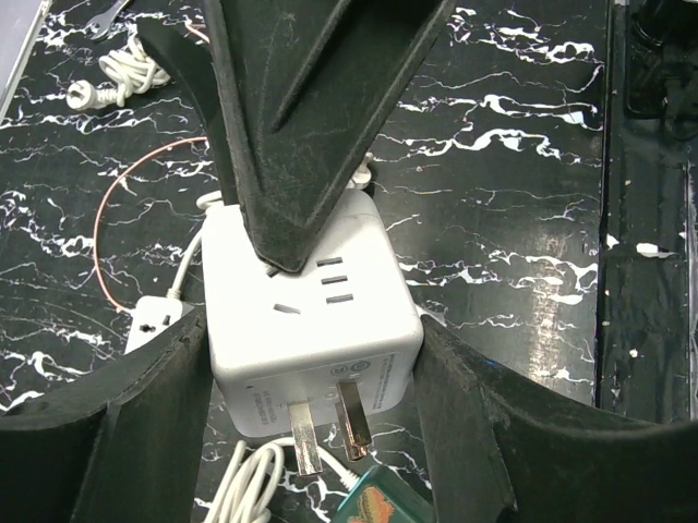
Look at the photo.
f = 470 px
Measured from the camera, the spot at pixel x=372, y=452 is 15.5 in away.
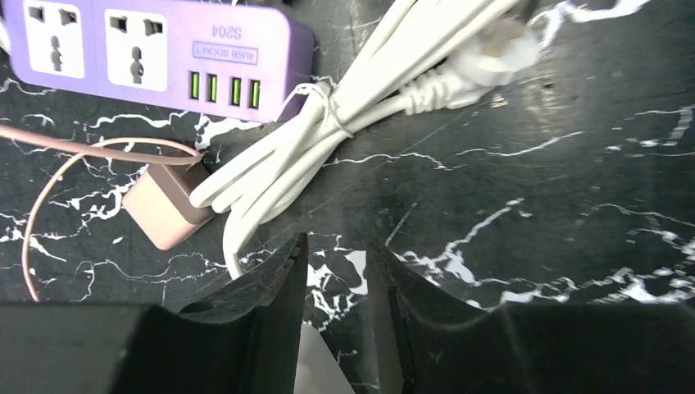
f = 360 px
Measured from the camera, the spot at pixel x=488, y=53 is 5.5 in away.
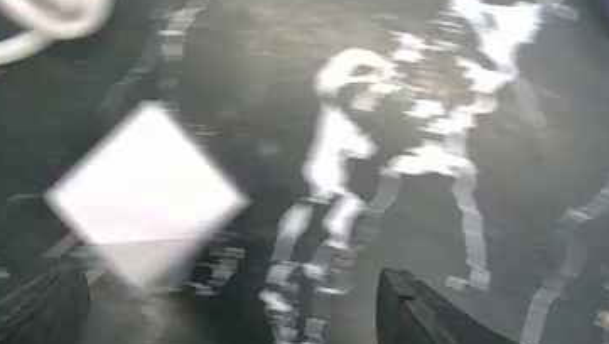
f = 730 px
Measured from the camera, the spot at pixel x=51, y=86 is 9.3 in away.
